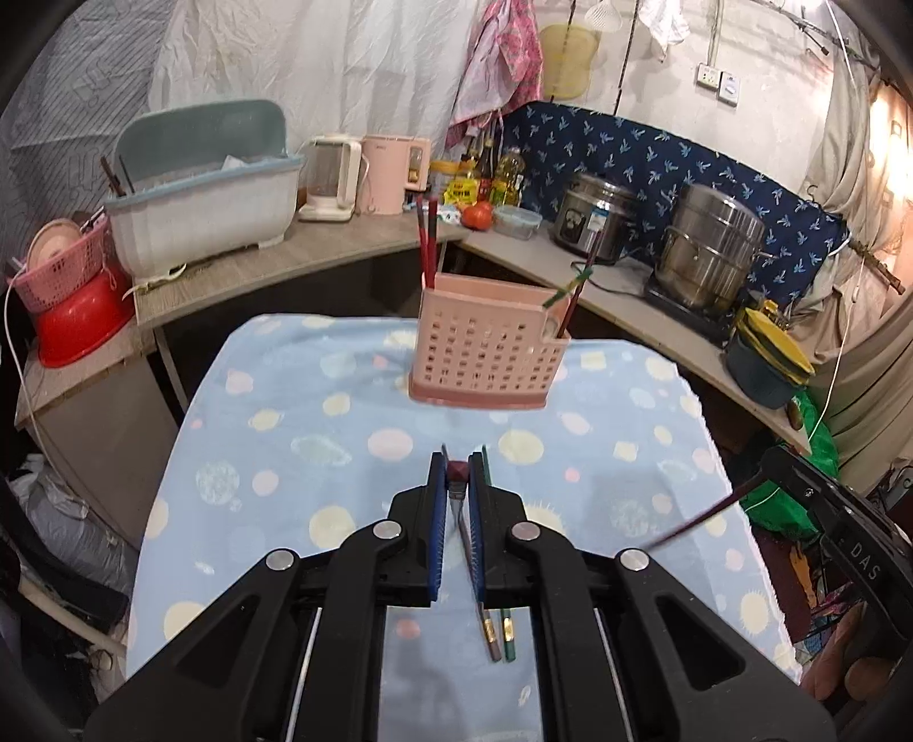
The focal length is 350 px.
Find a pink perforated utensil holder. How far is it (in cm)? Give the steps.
Location: (483, 349)
Endpoints: (417, 335), (562, 356)
Size in the image = √((562 − 417)² + (356 − 335)²) = 147 px
Real size ≈ 17.9 cm
Depth = focal length × real size ÷ size in the image = 350 × 17.9 ÷ 147 = 42.6 cm
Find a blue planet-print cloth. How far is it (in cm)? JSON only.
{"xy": [302, 431], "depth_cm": 36.5}
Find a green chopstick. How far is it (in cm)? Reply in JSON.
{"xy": [505, 624], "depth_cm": 23.9}
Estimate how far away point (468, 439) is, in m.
0.404
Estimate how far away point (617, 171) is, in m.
1.047
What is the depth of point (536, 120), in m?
1.138
